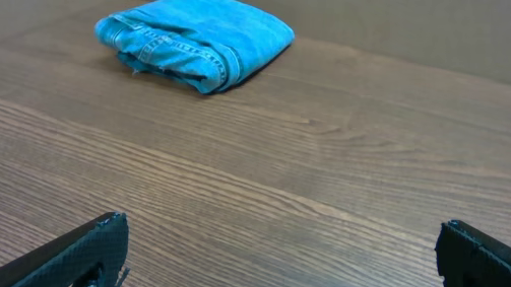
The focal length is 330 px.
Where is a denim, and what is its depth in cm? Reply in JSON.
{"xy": [195, 38], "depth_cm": 42.7}
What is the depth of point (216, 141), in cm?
36.2
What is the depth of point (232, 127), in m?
0.384
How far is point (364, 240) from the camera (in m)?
0.280
